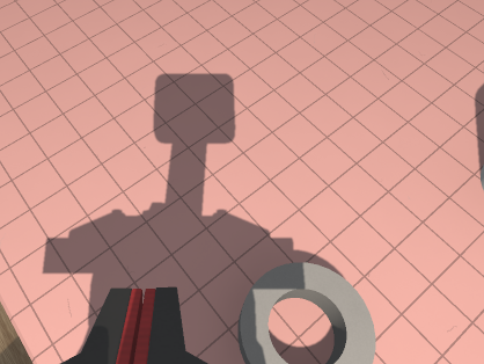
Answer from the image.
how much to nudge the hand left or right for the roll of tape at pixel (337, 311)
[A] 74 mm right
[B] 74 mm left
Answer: A
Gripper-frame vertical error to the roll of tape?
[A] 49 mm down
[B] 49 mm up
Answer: A
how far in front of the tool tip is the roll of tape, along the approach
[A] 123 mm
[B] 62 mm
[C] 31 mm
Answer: B
